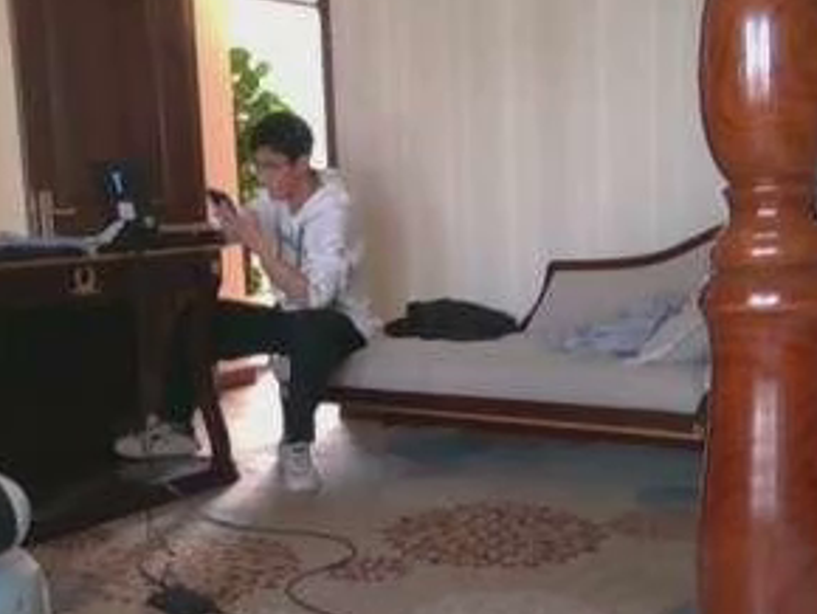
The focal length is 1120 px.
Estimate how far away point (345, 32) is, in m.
4.407
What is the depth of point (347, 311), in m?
3.661
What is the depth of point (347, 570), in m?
2.716
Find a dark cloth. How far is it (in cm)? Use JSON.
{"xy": [435, 319], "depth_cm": 411.4}
